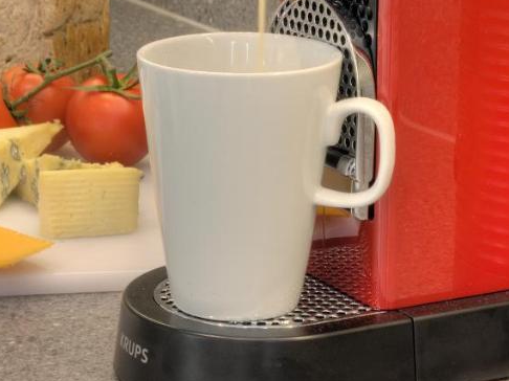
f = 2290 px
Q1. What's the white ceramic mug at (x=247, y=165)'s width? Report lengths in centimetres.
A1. 11.4 centimetres

